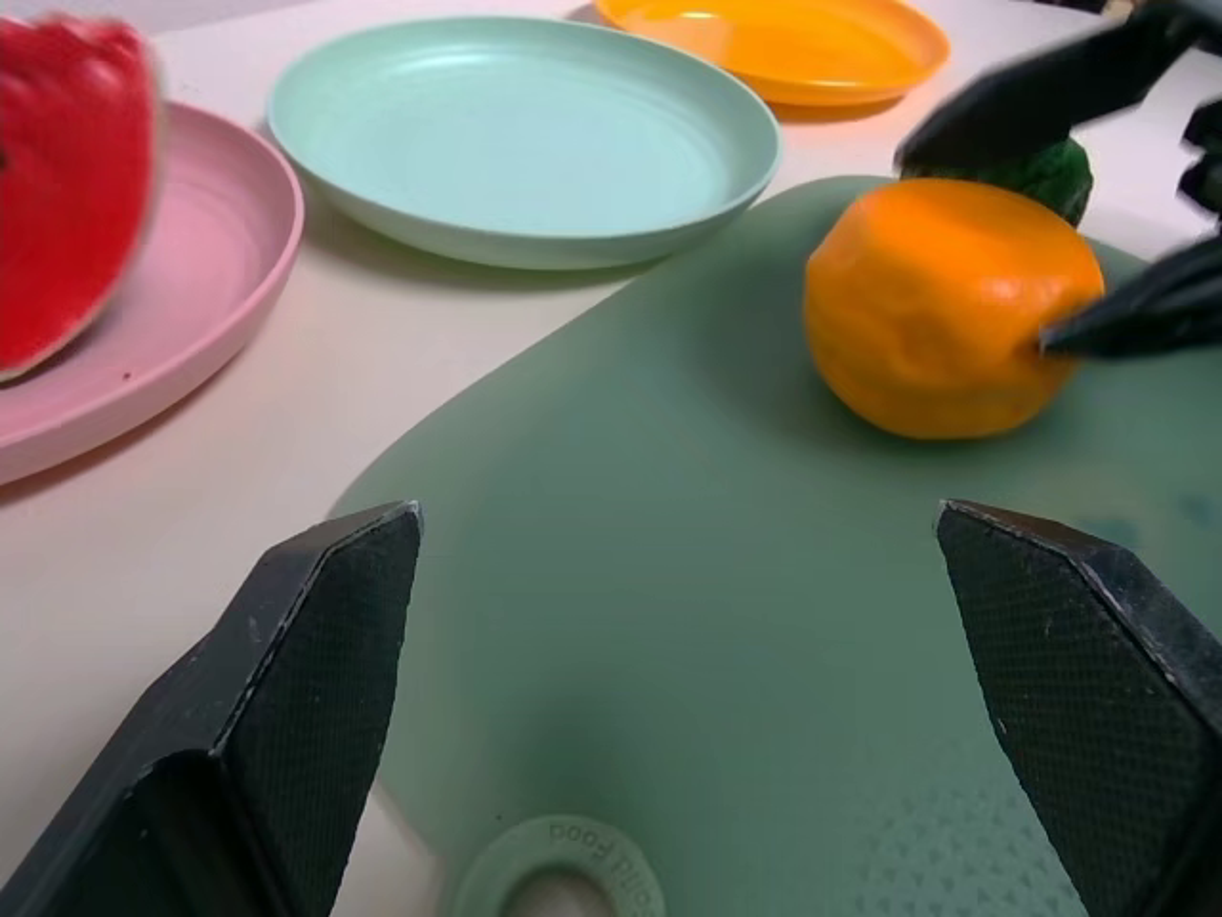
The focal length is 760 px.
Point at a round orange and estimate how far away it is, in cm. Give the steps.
Position in the image: (940, 276)
Opposite edges: (811, 261), (1035, 343)
Apparent size = √((1035 - 811)² + (343 - 261)²) = 239 px
Physical size ≈ 5.6 cm
Distance = focal length × physical size / apparent size = 760 × 5.6 / 239 = 17.8 cm
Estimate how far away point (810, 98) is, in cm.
36.2
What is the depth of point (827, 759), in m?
0.15
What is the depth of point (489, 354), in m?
0.23
